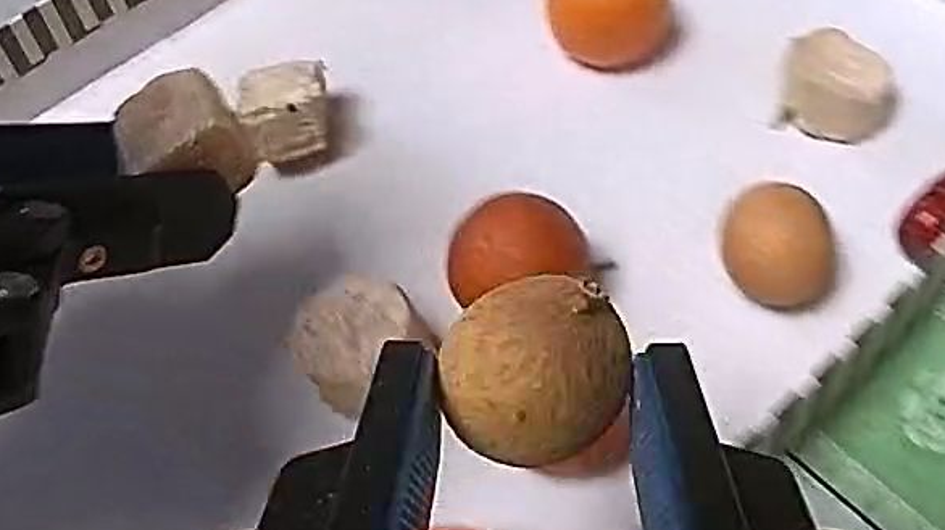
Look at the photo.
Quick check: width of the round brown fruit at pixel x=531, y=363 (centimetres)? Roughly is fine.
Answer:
Around 2 cm across.
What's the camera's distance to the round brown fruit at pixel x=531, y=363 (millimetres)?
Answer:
It's 110 mm away.
